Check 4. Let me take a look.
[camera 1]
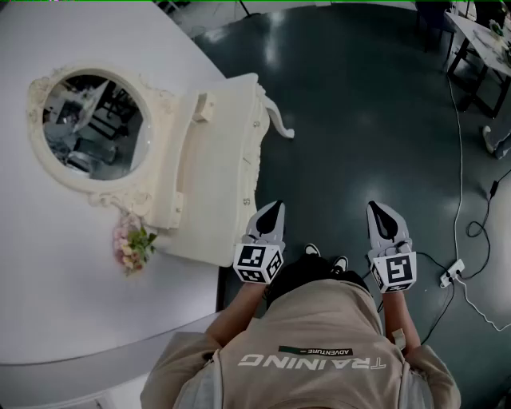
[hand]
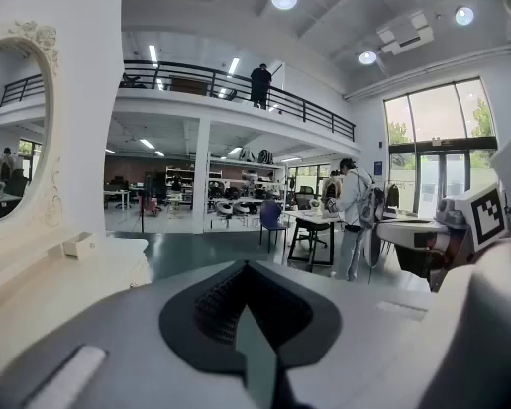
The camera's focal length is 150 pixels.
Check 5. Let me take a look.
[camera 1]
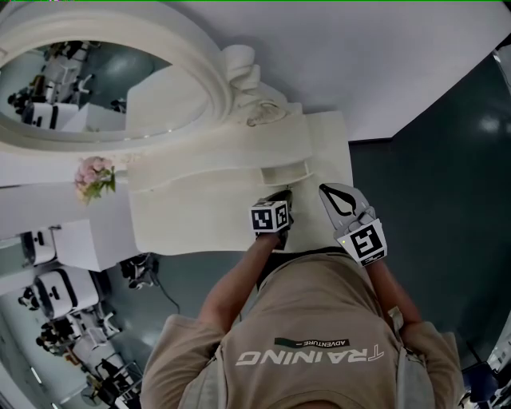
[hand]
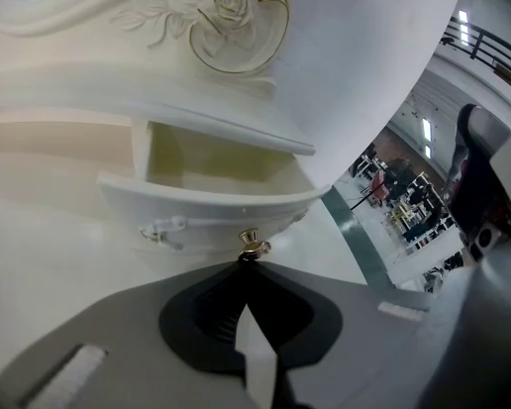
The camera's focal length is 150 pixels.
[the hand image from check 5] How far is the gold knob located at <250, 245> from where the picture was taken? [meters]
roughly 0.11m
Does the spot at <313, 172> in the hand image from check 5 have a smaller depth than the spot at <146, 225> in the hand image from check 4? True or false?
true
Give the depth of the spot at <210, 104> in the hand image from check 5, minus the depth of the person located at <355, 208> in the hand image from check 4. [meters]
-1.36m
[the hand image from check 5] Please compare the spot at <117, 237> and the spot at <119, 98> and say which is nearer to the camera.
the spot at <119, 98>
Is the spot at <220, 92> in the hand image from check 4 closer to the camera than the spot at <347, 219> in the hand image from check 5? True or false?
false
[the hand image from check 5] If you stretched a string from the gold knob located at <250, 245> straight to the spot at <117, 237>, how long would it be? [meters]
roughly 0.11m
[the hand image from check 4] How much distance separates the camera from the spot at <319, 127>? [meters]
roughly 3.66m
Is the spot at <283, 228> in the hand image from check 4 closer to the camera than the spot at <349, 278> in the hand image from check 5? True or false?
false
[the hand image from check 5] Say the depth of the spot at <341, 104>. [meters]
roughly 0.30m
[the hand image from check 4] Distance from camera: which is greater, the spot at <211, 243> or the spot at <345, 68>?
the spot at <345, 68>
